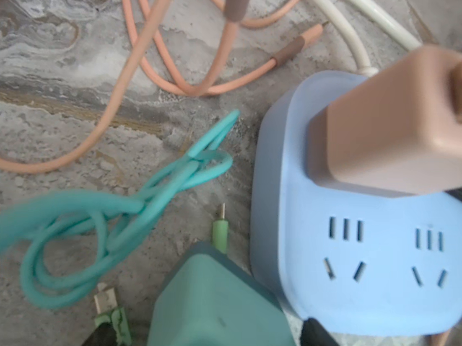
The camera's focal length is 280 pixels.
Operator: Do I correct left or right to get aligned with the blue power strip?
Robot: Right for the blue power strip.
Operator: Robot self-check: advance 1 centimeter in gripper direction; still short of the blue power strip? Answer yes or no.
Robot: yes
